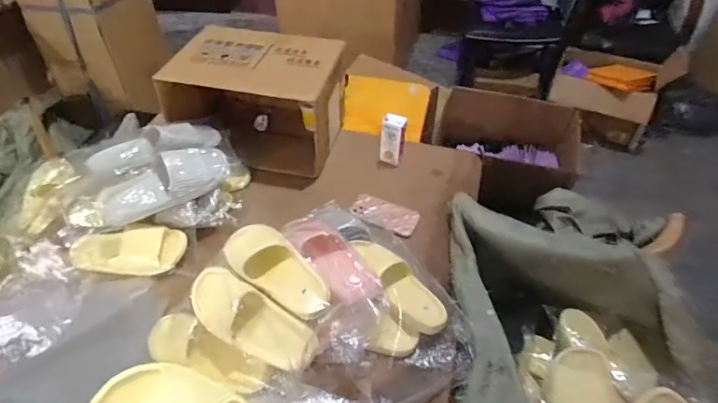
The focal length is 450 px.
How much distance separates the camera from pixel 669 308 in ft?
2.755

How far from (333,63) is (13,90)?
1658mm

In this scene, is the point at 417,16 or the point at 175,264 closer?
the point at 175,264

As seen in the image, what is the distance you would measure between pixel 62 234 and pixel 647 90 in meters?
2.111

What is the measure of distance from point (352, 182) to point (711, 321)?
1.268 m

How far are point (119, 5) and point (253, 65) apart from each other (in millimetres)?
1173

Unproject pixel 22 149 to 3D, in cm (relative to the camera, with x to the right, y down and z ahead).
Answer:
(-129.2, -20.1, 171.1)

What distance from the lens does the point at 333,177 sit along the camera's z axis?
3.708ft

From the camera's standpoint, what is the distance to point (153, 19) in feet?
6.432

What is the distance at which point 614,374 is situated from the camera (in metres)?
0.780

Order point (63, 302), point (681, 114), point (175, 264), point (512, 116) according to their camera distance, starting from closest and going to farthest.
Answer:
1. point (63, 302)
2. point (175, 264)
3. point (512, 116)
4. point (681, 114)

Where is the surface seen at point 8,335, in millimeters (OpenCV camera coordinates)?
(-602, 230, 764)

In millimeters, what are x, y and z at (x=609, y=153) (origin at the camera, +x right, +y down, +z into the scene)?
(1172, -224, 2083)

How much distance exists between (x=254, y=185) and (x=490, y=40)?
5.032 feet

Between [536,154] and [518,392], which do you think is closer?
[518,392]

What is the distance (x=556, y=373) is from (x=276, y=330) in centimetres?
48.7

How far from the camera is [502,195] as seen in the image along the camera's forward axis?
117.8 cm

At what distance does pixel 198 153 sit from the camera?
3.150 ft

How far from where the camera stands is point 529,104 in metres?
1.482

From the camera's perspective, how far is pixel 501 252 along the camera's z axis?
3.155 feet

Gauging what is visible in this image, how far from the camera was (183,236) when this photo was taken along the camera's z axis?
3.096 feet

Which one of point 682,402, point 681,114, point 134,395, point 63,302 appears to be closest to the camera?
point 134,395
